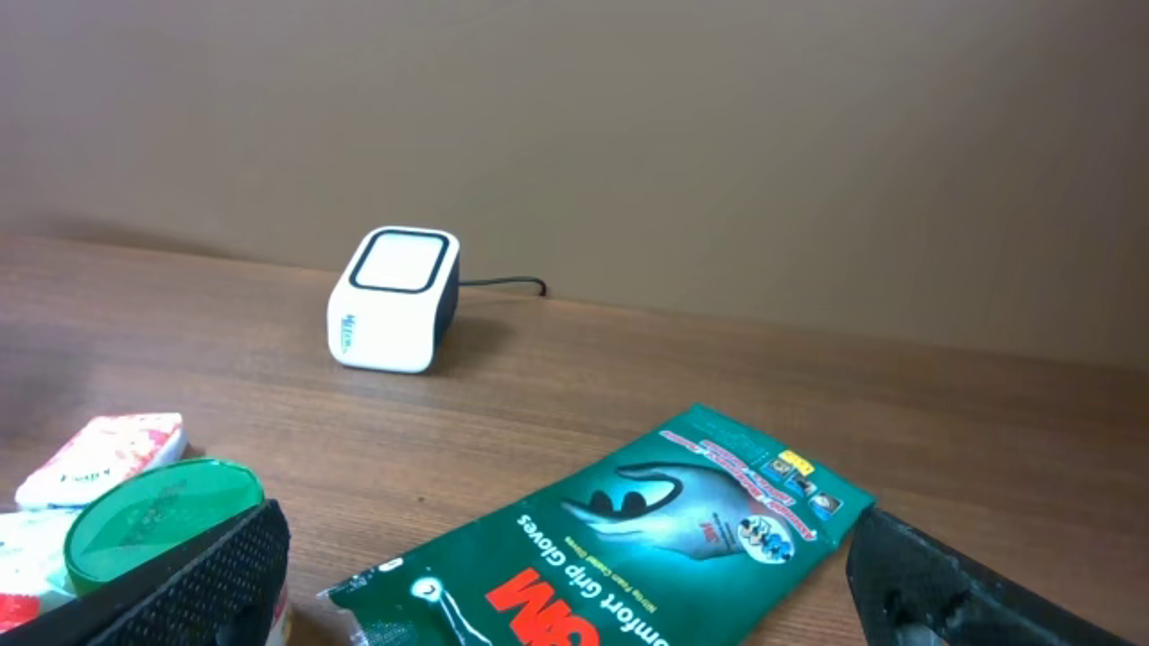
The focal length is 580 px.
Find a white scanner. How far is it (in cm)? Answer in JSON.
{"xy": [397, 295], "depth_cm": 47.1}
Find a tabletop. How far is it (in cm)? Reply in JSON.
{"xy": [720, 388], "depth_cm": 49.6}
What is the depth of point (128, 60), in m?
0.60
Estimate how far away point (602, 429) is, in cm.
43.1
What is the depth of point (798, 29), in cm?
49.5
